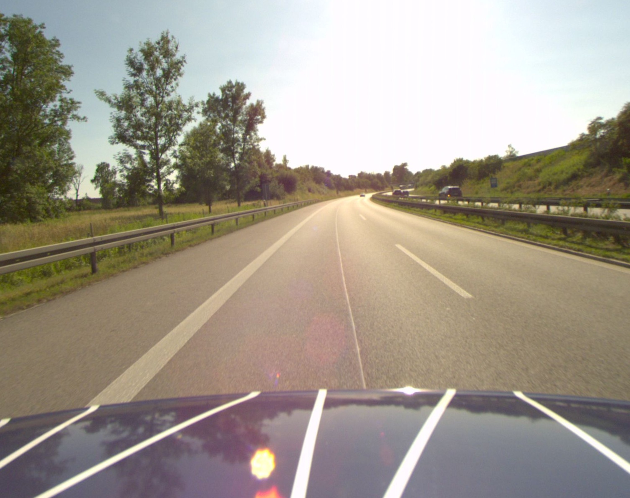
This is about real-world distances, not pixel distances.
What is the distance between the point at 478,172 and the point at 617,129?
33855 millimetres

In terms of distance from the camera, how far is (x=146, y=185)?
24177 millimetres

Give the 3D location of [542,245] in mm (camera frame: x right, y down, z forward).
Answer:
(6380, -128, 10585)

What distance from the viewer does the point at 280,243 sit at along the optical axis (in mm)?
13376

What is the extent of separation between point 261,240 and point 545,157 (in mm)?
54799

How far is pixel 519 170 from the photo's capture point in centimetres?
5738

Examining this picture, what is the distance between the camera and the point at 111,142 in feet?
75.4

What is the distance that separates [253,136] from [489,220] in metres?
33.4

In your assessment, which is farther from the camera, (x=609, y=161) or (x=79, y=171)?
(x=79, y=171)

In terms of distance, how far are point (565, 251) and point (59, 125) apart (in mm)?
49357

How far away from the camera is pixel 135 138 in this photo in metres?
22.9

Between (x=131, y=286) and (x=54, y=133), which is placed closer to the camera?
(x=131, y=286)

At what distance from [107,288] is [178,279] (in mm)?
1271

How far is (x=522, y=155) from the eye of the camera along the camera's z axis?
62696 millimetres

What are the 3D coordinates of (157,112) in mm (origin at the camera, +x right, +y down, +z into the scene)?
(-9758, -8436, 22756)

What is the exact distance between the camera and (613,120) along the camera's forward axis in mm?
37012

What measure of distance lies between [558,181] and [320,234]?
119ft

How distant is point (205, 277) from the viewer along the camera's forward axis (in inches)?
323

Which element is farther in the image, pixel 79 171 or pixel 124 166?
pixel 79 171

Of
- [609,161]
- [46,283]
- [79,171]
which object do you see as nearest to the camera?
[46,283]

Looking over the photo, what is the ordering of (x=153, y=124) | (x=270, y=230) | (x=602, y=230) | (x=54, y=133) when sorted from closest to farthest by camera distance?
(x=602, y=230)
(x=270, y=230)
(x=153, y=124)
(x=54, y=133)

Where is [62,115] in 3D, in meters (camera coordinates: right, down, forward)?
(-27.43, -14.57, 40.27)

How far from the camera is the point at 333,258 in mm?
9997
